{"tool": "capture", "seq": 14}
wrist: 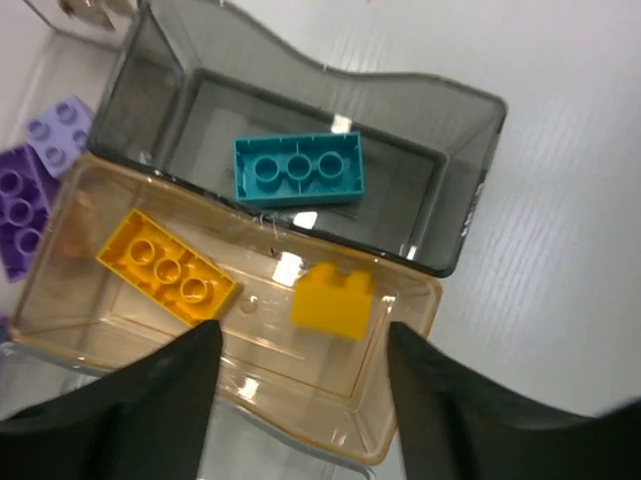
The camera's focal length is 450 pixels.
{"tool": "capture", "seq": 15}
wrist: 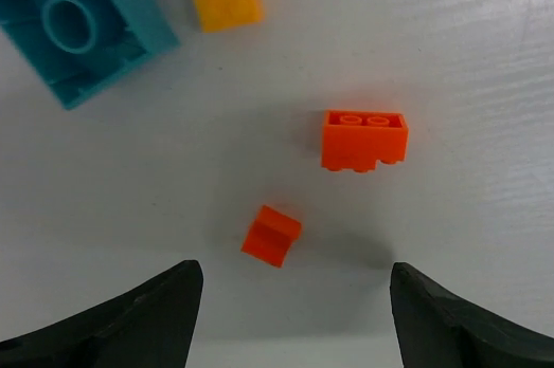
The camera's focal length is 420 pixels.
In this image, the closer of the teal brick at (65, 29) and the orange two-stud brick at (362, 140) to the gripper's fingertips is the orange two-stud brick.
